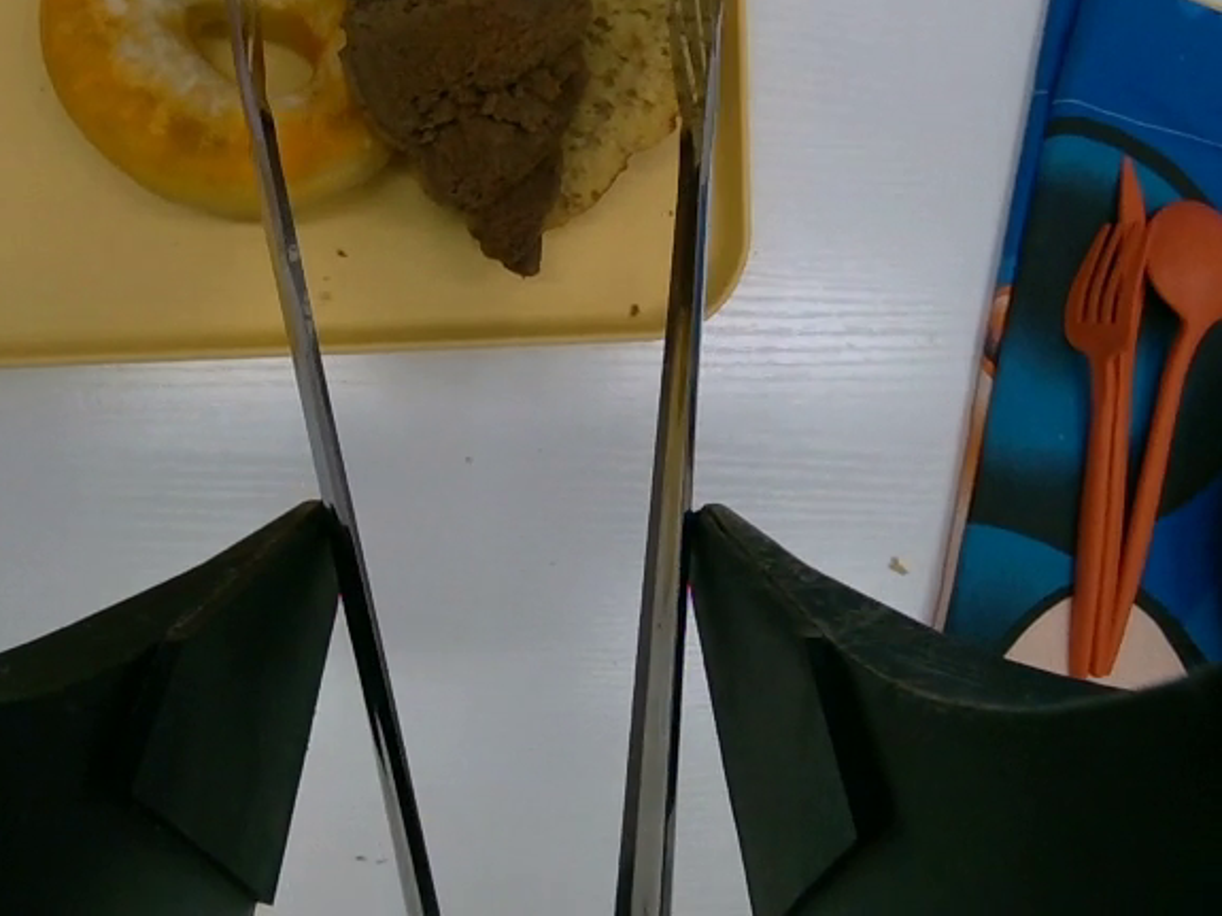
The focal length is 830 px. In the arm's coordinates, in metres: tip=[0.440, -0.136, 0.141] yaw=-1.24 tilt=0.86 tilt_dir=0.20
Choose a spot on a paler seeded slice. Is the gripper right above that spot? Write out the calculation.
Paler seeded slice: at (617, 43)
Where the gripper would land: (473, 454)
Error right in the image ≈ 0.040 m
Error up in the image ≈ 0.120 m
Image right, in the arm's axes = (cos(yaw), sin(yaw)) = (cos(-1.24), sin(-1.24)) = (0.325, -0.946)
Image up, in the arm's axes = (-sin(yaw), cos(yaw)) = (0.946, 0.325)
Move = error right * image right + error up * image up = 0.040 * (0.325, -0.946) + 0.120 * (0.946, 0.325) = (0.127, 0.001) m
New position = tip + move = (0.440, -0.136) + (0.127, 0.001) = (0.567, -0.135) m
Length of the move = sqrt(0.127^2 + 0.001^2) = 0.127 m
Lined up (within 0.02 m)? 0.127 >= 0.02, so no
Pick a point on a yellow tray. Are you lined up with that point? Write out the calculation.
Yellow tray: at (77, 258)
Where the gripper would land: (473, 454)
Error right in the image ≈ -0.120 m
Error up in the image ≈ 0.061 m
Image right, in the arm's axes = (cos(yaw), sin(yaw)) = (cos(-1.24), sin(-1.24)) = (0.325, -0.946)
Image up, in the arm's axes = (-sin(yaw), cos(yaw)) = (0.946, 0.325)
Move = error right * image right + error up * image up = -0.120 * (0.325, -0.946) + 0.061 * (0.946, 0.325) = (0.019, 0.133) m
New position = tip + move = (0.440, -0.136) + (0.019, 0.133) = (0.459, -0.003) m
Length of the move = sqrt(0.019^2 + 0.133^2) = 0.134 m
Lined up (within 0.02 m)? 0.134 >= 0.02, so no
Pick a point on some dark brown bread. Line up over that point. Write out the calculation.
Dark brown bread: at (470, 77)
Where the gripper would land: (473, 454)
Error right in the image ≈ -0.005 m
Error up in the image ≈ 0.095 m
Image right, in the arm's axes = (cos(yaw), sin(yaw)) = (cos(-1.24), sin(-1.24)) = (0.325, -0.946)
Image up, in the arm's axes = (-sin(yaw), cos(yaw)) = (0.946, 0.325)
Move = error right * image right + error up * image up = -0.005 * (0.325, -0.946) + 0.095 * (0.946, 0.325) = (0.088, 0.036) m
New position = tip + move = (0.440, -0.136) + (0.088, 0.036) = (0.528, -0.100) m
Length of the move = sqrt(0.088^2 + 0.036^2) = 0.095 m
Lined up before moving (within 0.02 m)? 0.095 >= 0.02, so no
